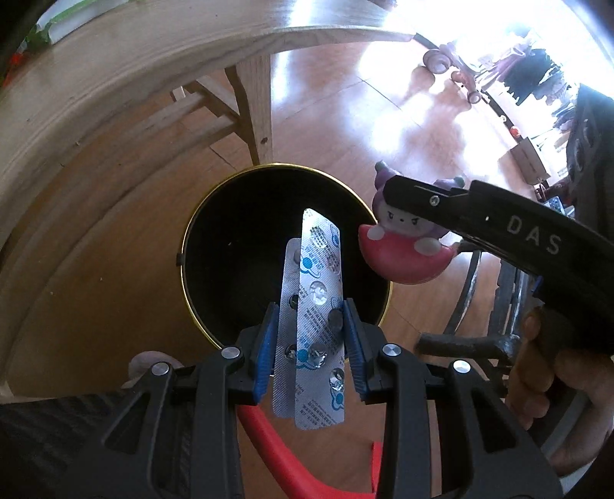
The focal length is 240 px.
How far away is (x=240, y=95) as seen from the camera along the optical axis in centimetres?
23.6

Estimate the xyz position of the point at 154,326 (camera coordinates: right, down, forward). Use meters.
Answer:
(-0.318, 0.160, 0.400)

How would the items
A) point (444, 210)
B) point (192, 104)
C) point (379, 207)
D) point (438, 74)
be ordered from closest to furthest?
point (444, 210), point (379, 207), point (192, 104), point (438, 74)

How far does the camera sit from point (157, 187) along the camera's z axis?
1.576ft

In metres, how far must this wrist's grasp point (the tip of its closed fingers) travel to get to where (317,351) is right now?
0.03

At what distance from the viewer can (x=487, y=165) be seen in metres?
1.16

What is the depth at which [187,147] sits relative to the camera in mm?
265

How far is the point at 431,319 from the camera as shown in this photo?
61.3 cm

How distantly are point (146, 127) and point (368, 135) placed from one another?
727 millimetres

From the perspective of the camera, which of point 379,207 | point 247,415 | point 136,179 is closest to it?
point 379,207

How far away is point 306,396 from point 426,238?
0.351 feet

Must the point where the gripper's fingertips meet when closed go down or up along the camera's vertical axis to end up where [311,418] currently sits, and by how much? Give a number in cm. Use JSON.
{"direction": "down", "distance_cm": 4.1}

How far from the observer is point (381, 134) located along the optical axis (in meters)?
0.79

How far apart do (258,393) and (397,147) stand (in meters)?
0.94

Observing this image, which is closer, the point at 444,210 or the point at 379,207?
the point at 444,210

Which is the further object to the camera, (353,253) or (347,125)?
(347,125)

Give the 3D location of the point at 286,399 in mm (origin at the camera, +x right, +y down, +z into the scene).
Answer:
(-10, 70, 95)

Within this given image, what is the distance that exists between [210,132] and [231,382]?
0.32 meters

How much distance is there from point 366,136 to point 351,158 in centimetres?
15.6

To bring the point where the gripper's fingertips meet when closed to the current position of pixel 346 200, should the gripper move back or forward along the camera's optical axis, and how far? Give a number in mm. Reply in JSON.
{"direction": "forward", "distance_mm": 173}

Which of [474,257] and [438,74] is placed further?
[438,74]

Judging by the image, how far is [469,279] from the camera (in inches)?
23.81

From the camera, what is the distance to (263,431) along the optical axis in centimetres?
27.7

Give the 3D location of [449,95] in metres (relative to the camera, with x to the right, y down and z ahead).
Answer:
(1.172, -1.275, 1.378)

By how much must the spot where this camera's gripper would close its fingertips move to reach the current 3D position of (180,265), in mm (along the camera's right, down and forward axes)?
(-124, -19, 79)

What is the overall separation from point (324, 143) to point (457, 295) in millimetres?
666

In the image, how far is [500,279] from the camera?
49.7 cm
